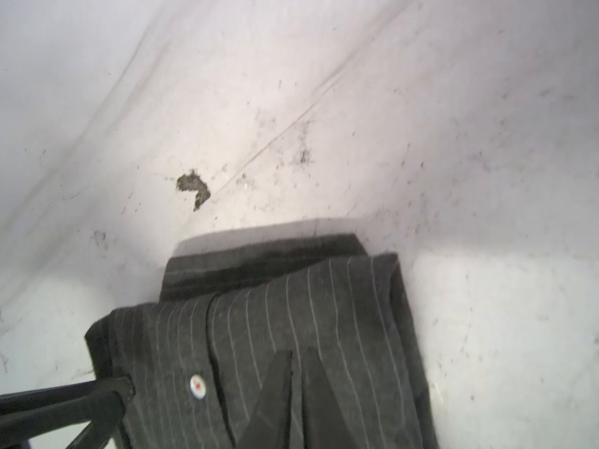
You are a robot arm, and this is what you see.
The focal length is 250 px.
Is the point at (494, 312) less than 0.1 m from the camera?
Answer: no
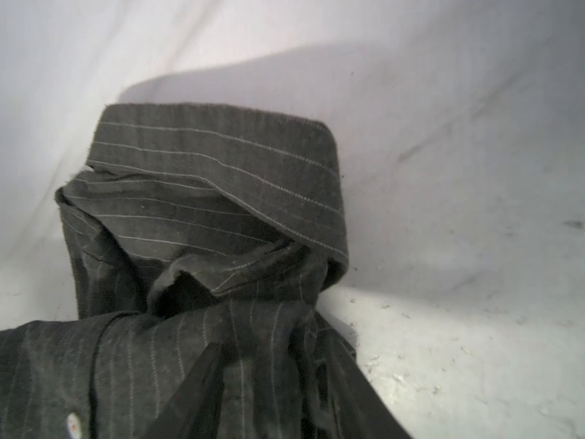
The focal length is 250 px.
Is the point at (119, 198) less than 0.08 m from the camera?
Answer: no
